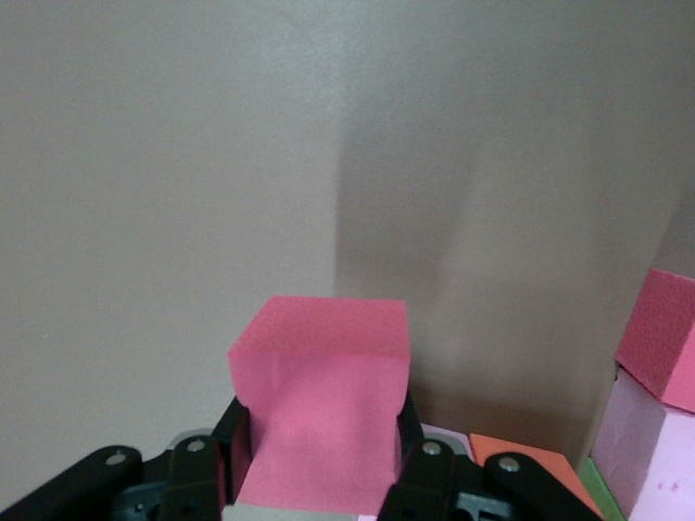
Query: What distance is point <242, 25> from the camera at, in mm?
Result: 239 mm.
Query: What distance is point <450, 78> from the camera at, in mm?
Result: 235 mm.
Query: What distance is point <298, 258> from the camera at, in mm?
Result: 261 mm.
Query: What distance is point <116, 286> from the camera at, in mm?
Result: 275 mm.
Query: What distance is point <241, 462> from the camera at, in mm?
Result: 134 mm.
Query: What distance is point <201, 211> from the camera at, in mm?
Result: 261 mm.
